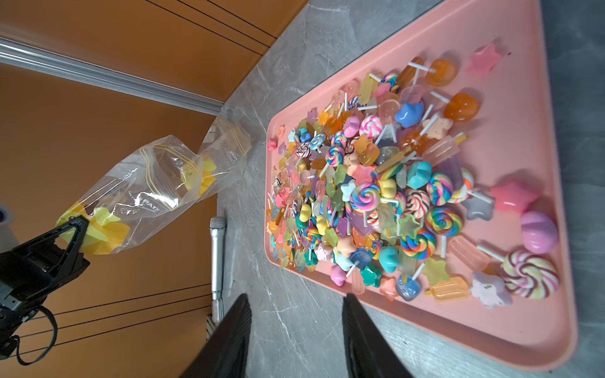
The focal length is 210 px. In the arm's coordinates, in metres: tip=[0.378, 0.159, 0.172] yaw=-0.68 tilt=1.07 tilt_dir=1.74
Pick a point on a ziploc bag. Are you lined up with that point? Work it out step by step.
Ziploc bag: at (141, 196)
Going straight down, the gripper lands at: (441, 264)
Gap right in the picture: about -0.325 m
Gap up in the picture: about 0.068 m
Picture right, in the arm's axes = (cos(yaw), sin(yaw)) = (cos(-0.68), sin(-0.68)) = (0.778, -0.629)
Picture up, in the arm's axes = (-sin(yaw), cos(yaw)) = (0.629, 0.778)
Move = gap right * picture right + gap up * picture up = -0.325 * (0.778, -0.629) + 0.068 * (0.629, 0.778) = (-0.210, 0.257) m
Target = tip + move = (0.378, 0.159) + (-0.210, 0.257) = (0.168, 0.416) m
Length of the move = sqrt((-0.210)^2 + 0.257^2) = 0.332 m
Lined up (within 0.02 m)? 0.332 >= 0.02, so no
